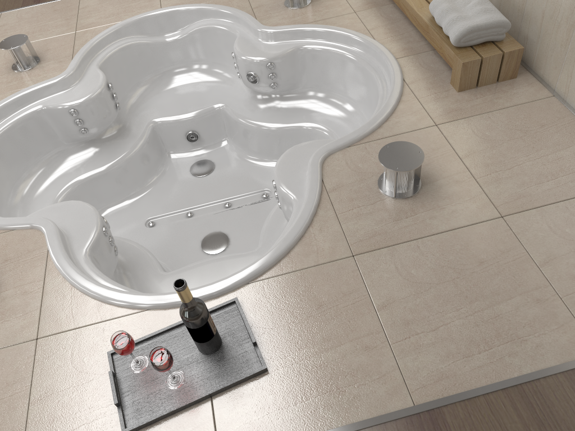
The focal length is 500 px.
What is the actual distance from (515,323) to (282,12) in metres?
2.04

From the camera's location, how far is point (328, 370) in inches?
52.4

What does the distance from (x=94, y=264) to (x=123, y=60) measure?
5.00ft

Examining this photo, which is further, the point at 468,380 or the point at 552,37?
the point at 552,37

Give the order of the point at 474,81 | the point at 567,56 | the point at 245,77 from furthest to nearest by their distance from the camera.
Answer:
the point at 245,77
the point at 474,81
the point at 567,56

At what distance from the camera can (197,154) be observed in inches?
117

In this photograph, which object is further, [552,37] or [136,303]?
[552,37]

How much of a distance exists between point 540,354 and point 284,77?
6.02 feet

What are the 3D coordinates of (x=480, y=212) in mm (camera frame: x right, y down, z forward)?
(628, -8, 1623)

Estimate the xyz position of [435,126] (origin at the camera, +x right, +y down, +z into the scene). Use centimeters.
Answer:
(57, -34, 193)

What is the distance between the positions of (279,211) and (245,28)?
43.5 inches

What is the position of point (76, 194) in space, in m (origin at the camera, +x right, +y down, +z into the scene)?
(-1.11, -0.11, 2.60)

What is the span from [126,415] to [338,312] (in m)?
0.63

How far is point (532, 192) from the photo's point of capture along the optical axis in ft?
5.43

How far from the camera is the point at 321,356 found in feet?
4.46

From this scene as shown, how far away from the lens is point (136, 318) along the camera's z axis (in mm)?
1512

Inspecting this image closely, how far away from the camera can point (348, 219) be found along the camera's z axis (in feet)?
5.49

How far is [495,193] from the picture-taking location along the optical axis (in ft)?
5.47

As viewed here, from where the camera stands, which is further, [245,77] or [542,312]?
[245,77]

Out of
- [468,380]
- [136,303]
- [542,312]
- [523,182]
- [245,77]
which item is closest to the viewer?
[468,380]

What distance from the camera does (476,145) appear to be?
1.83 meters

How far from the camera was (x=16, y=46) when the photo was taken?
99.0 inches

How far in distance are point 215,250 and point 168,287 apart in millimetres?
448
